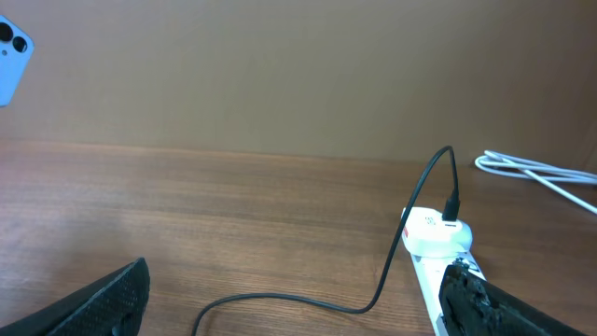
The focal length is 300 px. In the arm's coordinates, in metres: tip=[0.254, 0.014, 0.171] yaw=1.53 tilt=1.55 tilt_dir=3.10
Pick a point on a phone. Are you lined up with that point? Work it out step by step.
Phone: at (17, 46)
Spot straight below the gripper: below the image
Gap right in the image ≈ -0.236 m
Gap up in the image ≈ 0.201 m
Image right, in the arm's axes = (cos(yaw), sin(yaw)) = (cos(1.53), sin(1.53)) = (0.041, 0.999)
Image up, in the arm's axes = (-sin(yaw), cos(yaw)) = (-0.999, 0.041)
Move = gap right × image right + gap up × image up = -0.236 × (0.041, 0.999) + 0.201 × (-0.999, 0.041) = (-0.210, -0.228) m
New position = tip + move = (0.254, 0.014) + (-0.210, -0.228) = (0.044, -0.214) m
Distance to move = √((-0.210)² + (-0.228)²) = 0.310 m
Lined up (within 0.02 m)? 0.310 ≥ 0.02, so no
